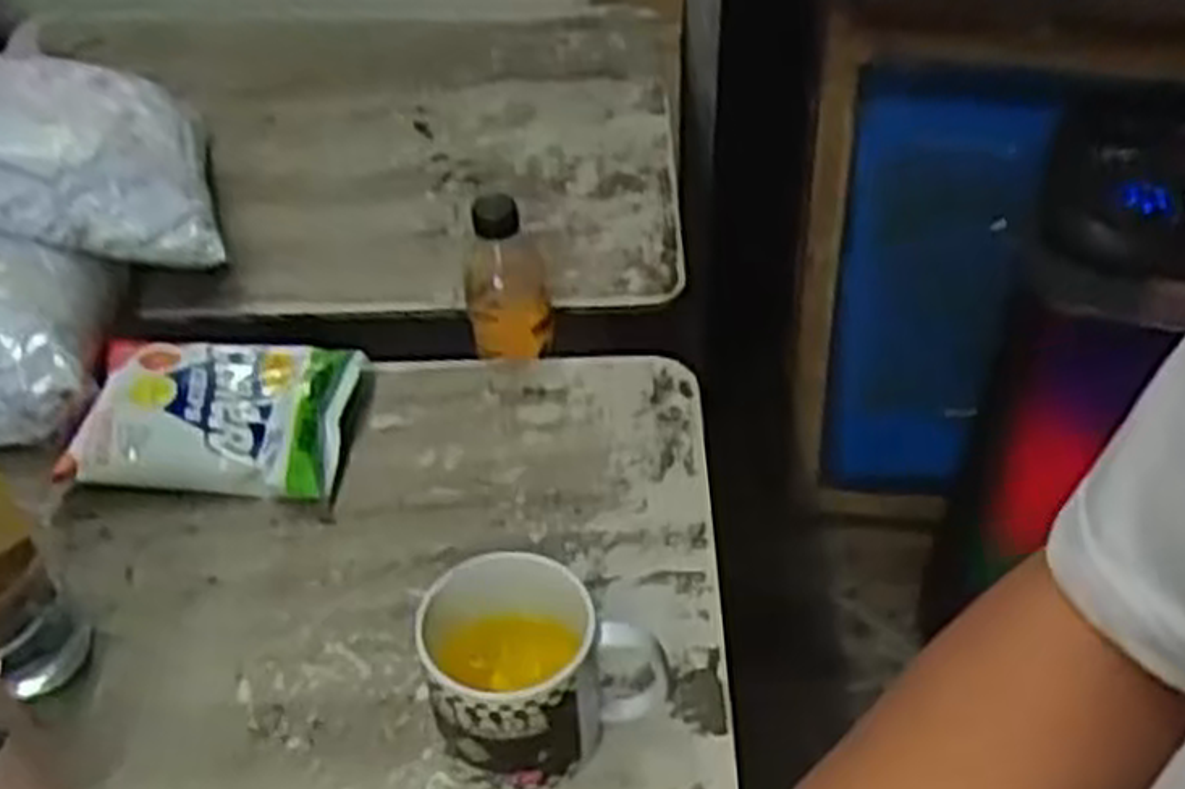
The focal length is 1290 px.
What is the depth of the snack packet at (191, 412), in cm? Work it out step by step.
Edge pixels: (72, 437), (341, 459)
Real size ≈ 16.5 cm
Apparent size = √((341 − 72)² + (459 − 437)²) = 270 px
Distance = focal length × real size / apparent size = 1290 × 16.5 / 270 = 78.8 cm
